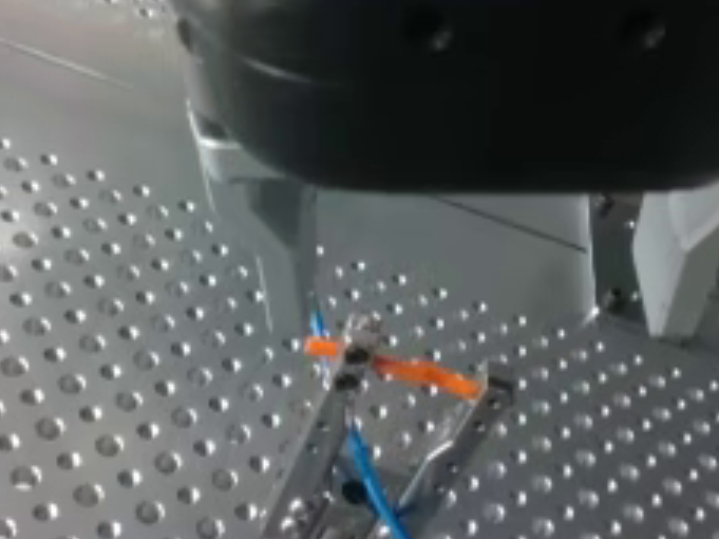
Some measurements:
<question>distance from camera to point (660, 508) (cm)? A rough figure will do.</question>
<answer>39</answer>
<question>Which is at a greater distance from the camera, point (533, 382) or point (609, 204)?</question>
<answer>point (609, 204)</answer>
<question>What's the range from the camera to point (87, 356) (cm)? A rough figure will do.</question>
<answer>35</answer>
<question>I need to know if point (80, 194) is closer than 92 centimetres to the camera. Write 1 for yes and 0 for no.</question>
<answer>1</answer>
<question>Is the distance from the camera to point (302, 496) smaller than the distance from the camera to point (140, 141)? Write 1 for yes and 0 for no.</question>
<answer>1</answer>
